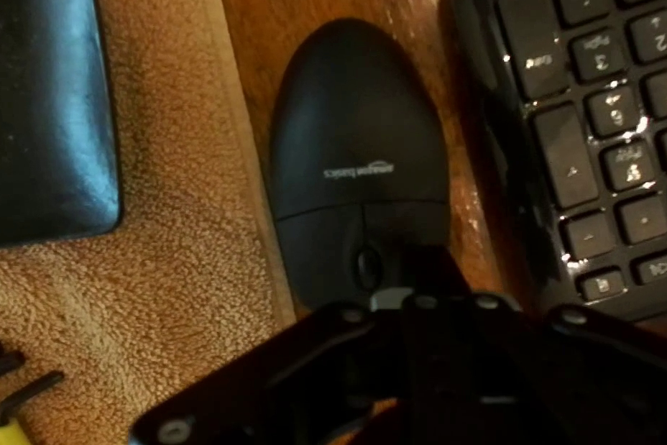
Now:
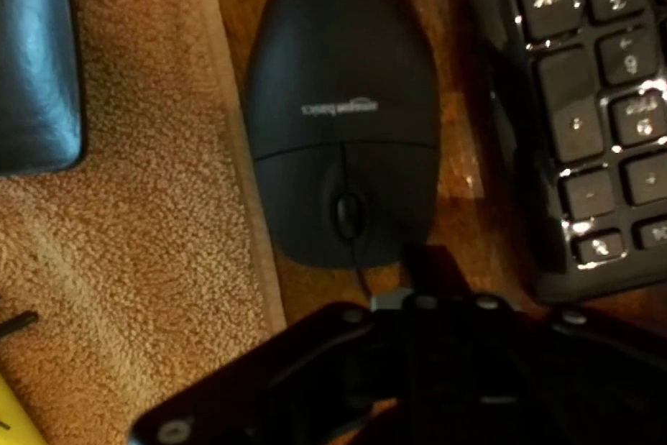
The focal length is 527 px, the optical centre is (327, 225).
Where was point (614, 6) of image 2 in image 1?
[597, 67]
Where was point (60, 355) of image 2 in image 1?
[85, 414]
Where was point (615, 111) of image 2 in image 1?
[606, 159]
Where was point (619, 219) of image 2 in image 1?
[618, 257]
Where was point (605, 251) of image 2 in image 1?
[607, 288]
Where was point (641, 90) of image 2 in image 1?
[627, 139]
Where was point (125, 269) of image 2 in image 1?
[152, 325]
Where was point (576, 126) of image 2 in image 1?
[572, 175]
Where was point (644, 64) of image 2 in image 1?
[628, 117]
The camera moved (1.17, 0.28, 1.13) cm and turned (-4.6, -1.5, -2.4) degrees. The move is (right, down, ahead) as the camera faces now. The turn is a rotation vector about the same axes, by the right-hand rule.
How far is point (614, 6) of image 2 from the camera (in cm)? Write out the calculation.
Same point in image 1: (597, 67)
Lens distortion: small
Corrected for the turn = (597, 67) rotated by (4.6, 1.5, 2.4) degrees = (630, 29)
Parallax in y = 29 − 6 = 23 px
Pixels from centre = 29 − 225 = -196 px
Depth = (focal length × move down − pixels from centre × move ahead) ÷ parallax = (527 × 0.28 − (-196) × 1.13) ÷ 23 = (147.56 − (-221.48)) ÷ 23 = 369.04 ÷ 23 = 16.0 cm
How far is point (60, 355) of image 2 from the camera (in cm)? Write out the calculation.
Same point in image 1: (85, 414)
Lens distortion: small
Corrected for the turn = (85, 414) rotated by (4.6, 1.5, 2.4) degrees = (101, 356)
Parallax in x = 101 − 60 = 41 px
Pixels from centre = 101 − 327 = -226 px
Depth = (focal length × move right − pixels from centre × move ahead) ÷ parallax = (527 × 1.17 − (-226) × 1.13) ÷ 41 = (616.59 − (-255.38)) ÷ 41 = 871.97 ÷ 41 = 21.3 cm
